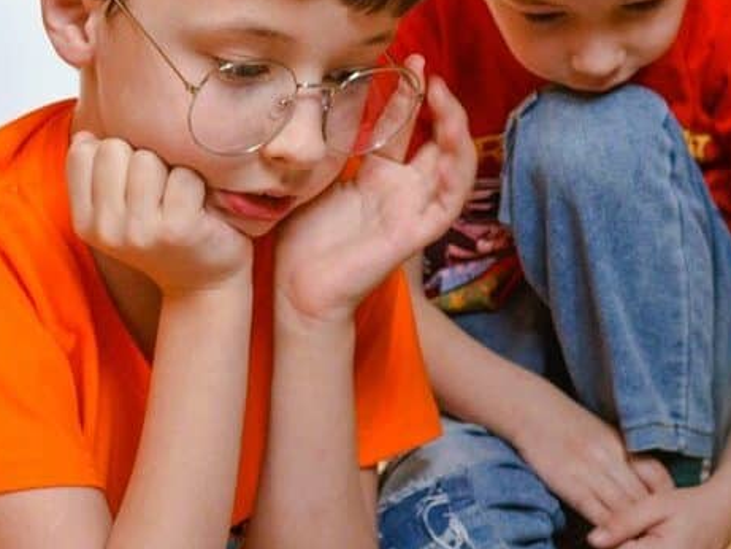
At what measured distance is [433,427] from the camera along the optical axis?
132 cm

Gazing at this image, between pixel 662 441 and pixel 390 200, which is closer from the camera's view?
pixel 390 200

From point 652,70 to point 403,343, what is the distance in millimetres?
340

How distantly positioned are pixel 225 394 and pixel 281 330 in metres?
0.08

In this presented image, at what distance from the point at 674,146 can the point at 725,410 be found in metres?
0.22

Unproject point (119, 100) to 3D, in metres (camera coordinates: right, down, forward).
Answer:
(-0.14, -0.10, 1.12)

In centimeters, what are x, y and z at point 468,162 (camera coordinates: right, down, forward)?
(7, -7, 124)

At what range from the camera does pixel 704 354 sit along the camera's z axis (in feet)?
4.73

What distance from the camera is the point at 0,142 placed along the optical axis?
124 centimetres

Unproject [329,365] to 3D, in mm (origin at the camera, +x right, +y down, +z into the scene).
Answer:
(-22, 56, 1178)

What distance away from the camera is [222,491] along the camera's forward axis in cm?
111

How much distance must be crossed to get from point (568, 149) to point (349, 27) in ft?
1.19

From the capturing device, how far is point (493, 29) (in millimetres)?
1529

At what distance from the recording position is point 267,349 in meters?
1.26

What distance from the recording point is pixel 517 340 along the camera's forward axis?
157 cm

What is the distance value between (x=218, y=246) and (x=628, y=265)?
424 millimetres

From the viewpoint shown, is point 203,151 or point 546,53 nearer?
point 203,151

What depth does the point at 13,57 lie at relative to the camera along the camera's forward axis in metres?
2.90

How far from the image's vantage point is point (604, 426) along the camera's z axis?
147 centimetres

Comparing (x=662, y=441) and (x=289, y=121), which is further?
(x=662, y=441)

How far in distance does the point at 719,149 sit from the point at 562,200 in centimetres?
17
